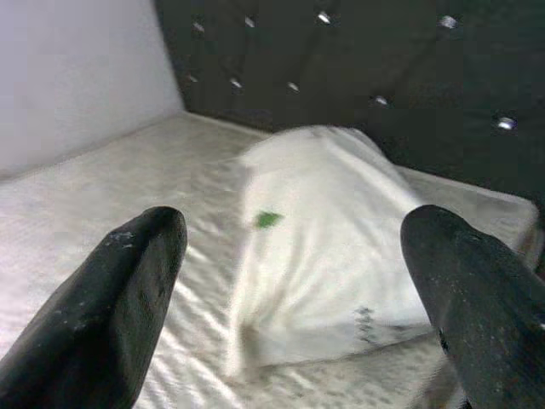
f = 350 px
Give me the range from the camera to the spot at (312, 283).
17.1 inches

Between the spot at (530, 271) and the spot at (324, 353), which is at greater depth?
The spot at (324, 353)

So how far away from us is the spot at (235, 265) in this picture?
26.0 inches

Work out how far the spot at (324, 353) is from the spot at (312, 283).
4.0 inches

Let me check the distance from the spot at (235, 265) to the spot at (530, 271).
24.3 inches

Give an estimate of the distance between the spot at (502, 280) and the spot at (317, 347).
16.5 inches

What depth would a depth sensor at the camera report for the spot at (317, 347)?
17.6 inches

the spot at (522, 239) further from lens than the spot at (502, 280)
Yes

